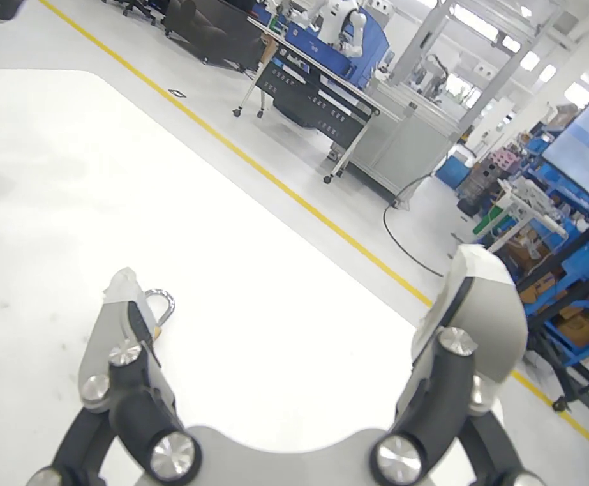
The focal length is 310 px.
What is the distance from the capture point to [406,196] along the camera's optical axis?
10.490 ft

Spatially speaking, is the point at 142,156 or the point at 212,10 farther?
the point at 212,10

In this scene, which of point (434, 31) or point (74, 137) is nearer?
point (74, 137)

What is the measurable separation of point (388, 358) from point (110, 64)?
9.956 feet

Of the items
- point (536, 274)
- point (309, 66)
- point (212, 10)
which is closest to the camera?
point (536, 274)

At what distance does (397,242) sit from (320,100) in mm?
1380

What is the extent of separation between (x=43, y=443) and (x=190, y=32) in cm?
453.7

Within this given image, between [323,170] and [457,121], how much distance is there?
124.1 centimetres

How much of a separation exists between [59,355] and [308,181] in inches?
97.07

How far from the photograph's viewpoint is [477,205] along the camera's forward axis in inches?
190.24

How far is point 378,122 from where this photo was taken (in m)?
2.94

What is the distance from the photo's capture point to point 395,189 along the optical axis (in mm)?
3143

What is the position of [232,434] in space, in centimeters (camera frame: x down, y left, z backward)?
(17.7, 5.6, -27.0)

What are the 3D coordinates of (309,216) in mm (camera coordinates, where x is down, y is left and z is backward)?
(-201, -118, -2173)

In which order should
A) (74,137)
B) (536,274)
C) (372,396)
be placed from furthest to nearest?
(536,274) > (74,137) > (372,396)

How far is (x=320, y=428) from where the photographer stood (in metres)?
0.32

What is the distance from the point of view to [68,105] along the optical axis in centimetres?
48.8

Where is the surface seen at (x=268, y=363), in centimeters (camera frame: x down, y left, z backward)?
(13.6, 2.8, -34.4)

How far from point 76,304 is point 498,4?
3.67m

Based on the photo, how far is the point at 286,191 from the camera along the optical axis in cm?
227.2

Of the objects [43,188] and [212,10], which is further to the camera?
[212,10]

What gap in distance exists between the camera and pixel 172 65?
3080mm

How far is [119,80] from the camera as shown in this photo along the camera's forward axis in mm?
2236
